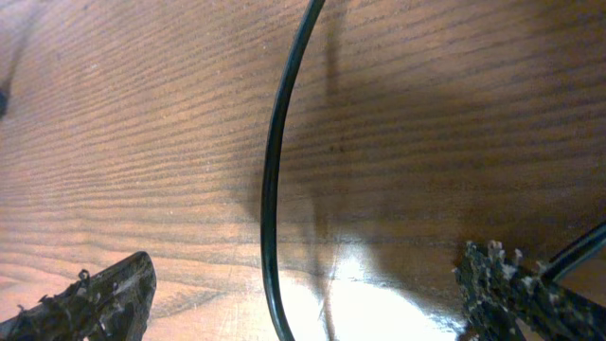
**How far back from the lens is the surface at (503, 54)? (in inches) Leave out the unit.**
3.5

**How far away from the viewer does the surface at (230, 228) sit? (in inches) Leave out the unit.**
5.4

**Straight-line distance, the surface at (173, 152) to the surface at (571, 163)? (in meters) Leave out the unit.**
0.152

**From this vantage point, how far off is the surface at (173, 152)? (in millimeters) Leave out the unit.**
150

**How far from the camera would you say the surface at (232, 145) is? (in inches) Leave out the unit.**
5.3

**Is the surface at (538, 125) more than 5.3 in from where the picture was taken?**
Nope.

